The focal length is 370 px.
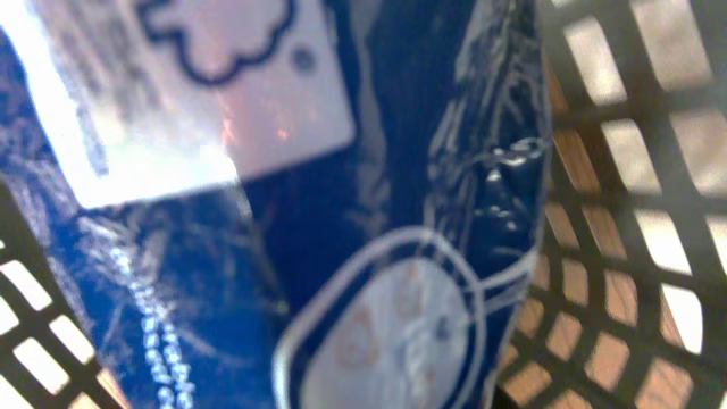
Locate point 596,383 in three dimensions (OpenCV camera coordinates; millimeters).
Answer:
(107, 81, 165)

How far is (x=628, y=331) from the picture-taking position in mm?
164

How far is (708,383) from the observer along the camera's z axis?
13.5 cm

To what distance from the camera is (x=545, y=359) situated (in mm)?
189

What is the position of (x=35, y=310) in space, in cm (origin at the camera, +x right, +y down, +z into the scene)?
(-15.7, 5.2, 17.6)

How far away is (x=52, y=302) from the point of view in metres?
0.185

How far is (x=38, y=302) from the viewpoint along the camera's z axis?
0.588 ft

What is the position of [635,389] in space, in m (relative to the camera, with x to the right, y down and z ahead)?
(0.115, 0.078, 0.152)

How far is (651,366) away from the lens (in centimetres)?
15.2

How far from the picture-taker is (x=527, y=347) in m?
0.200

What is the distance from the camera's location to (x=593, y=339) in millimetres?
175

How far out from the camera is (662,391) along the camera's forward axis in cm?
14.4
